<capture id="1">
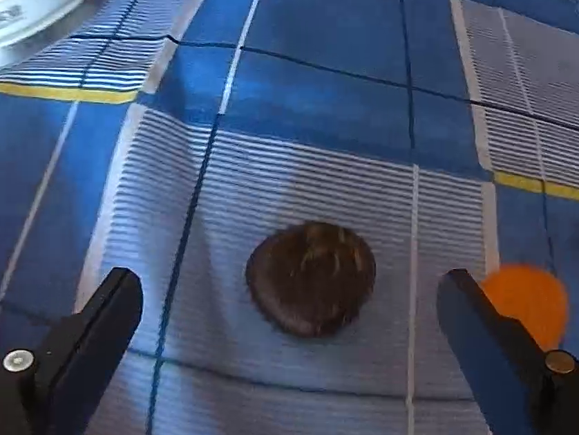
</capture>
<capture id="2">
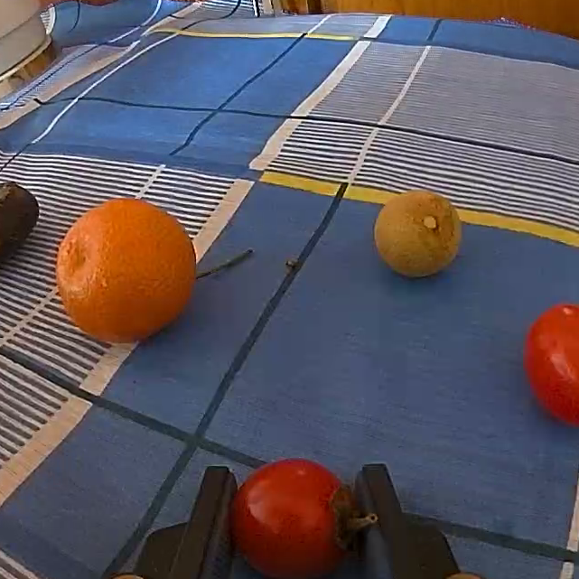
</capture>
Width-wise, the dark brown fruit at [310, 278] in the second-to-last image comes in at 4.4 cm.
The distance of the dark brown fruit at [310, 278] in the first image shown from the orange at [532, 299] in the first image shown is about 8.2 cm.
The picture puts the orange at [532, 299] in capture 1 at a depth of 13.0 cm.
